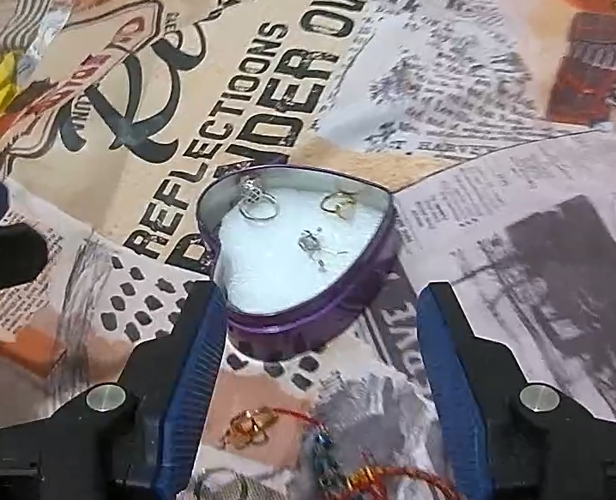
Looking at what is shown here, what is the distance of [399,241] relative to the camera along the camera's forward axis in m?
0.280

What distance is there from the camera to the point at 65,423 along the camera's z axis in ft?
0.245

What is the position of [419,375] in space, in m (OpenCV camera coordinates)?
(0.048, 0.056, 0.225)

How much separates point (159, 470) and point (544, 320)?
8.13 inches

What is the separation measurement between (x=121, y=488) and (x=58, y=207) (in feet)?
0.864

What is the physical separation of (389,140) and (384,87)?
1.54 inches

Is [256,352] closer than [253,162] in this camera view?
Yes

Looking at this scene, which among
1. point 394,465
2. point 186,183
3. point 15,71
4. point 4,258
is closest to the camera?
point 4,258

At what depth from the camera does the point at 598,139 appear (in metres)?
0.311

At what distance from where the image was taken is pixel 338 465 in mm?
207

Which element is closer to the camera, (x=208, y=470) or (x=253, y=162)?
(x=208, y=470)

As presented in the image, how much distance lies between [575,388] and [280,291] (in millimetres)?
139

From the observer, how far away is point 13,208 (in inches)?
10.99

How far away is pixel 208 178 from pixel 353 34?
162 millimetres

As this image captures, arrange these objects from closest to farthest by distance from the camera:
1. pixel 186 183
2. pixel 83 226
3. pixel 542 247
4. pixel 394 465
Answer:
pixel 394 465 < pixel 542 247 < pixel 83 226 < pixel 186 183

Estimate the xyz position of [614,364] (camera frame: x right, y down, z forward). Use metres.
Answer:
(0.137, 0.057, 0.208)

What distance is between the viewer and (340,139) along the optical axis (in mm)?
326

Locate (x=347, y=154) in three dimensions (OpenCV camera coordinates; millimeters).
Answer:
(24, -59, 324)

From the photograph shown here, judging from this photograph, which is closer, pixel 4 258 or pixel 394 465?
pixel 4 258

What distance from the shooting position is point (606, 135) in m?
0.315

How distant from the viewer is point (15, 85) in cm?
62.1

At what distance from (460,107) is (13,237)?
11.44 inches

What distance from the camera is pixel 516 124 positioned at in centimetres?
33.3
